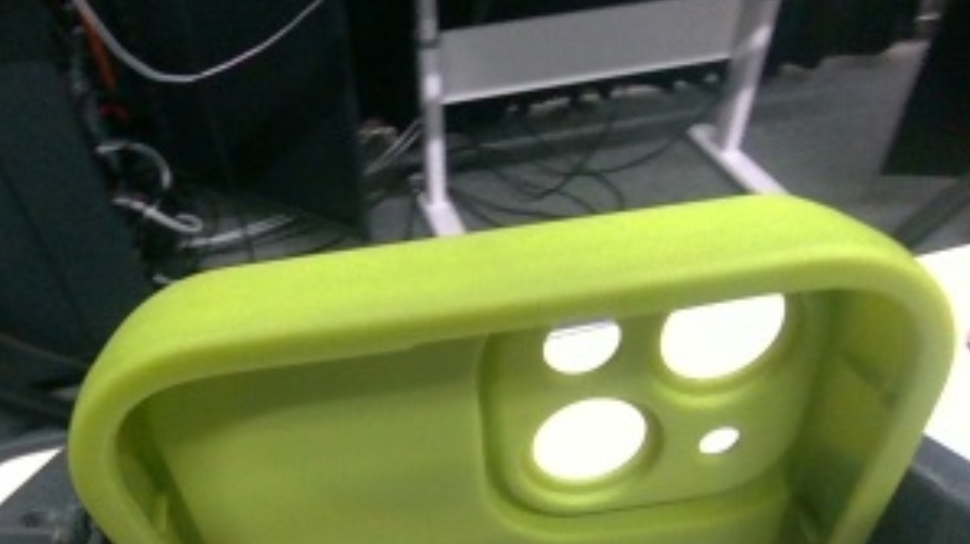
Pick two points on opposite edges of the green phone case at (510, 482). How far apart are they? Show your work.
True size: about 7.3 cm
Opposite edges: (73, 482), (896, 482)
Size in pixels = 896 - 73 = 823 px
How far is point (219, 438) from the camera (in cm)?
6.6
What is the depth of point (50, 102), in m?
0.922
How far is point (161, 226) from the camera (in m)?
1.365
